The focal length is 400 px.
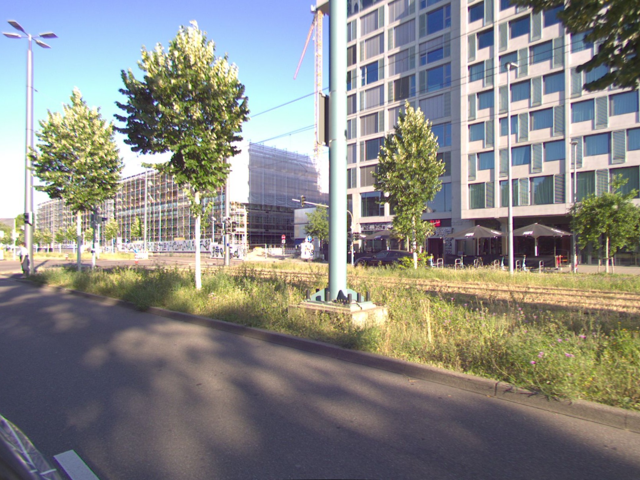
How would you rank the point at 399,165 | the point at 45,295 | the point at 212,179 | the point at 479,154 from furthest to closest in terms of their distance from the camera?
the point at 479,154
the point at 399,165
the point at 45,295
the point at 212,179

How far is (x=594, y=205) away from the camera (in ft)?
81.7

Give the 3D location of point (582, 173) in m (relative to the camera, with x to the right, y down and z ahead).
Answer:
(21.28, -5.26, 31.68)

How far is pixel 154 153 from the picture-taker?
1078 centimetres

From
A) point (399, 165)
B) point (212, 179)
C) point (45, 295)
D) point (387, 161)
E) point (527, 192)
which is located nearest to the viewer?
point (212, 179)

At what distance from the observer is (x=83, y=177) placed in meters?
16.9

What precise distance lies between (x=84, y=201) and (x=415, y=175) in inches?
572

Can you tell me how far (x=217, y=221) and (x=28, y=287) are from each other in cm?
6426

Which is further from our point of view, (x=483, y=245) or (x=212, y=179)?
(x=483, y=245)

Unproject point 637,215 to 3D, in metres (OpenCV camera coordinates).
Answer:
(20.18, -1.54, 24.73)

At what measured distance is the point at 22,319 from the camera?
8.58 metres

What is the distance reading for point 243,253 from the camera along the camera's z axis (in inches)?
2261

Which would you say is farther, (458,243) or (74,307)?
(458,243)

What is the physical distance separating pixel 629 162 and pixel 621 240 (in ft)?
28.3

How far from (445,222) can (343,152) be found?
1464 inches

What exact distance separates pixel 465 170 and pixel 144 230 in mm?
44009

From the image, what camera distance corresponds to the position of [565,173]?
106 ft

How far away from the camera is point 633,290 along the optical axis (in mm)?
11309

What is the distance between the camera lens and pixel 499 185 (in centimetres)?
3602

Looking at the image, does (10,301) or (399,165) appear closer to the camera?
(10,301)

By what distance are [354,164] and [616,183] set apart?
30305 mm

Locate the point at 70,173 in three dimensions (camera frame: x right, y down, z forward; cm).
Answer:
(-1120, -291, 1828)

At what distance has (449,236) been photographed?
118 feet
